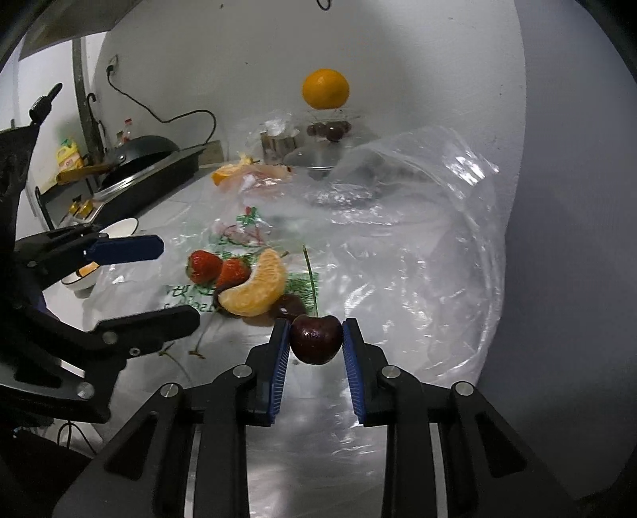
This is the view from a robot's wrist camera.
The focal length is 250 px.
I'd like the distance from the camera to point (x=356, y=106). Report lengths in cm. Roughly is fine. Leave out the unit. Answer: 51
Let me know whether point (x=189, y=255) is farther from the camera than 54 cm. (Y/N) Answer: N
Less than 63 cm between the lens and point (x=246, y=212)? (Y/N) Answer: Y
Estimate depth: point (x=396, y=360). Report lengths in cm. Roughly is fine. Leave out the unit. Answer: 12
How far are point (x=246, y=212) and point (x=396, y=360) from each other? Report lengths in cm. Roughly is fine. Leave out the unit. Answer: 21
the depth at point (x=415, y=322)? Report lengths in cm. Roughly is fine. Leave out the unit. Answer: 13
